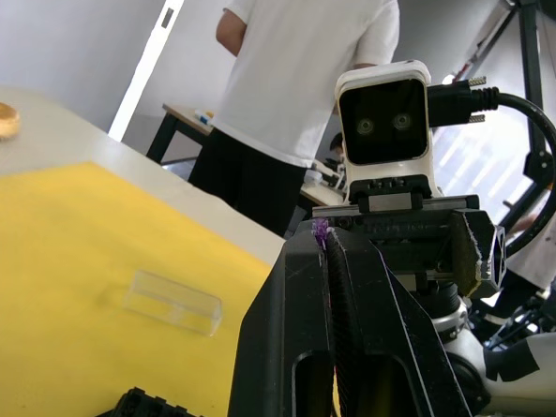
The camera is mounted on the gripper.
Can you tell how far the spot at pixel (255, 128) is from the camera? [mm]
I'd estimate 1000 mm.
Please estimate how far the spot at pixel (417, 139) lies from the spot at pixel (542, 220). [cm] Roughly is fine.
About 8 cm apart.
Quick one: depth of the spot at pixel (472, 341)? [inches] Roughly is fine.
Somewhere near 11 in.
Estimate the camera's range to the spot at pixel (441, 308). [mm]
Depth: 245 mm.
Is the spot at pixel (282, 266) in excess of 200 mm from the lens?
No.
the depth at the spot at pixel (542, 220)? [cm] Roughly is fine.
That's 19 cm.
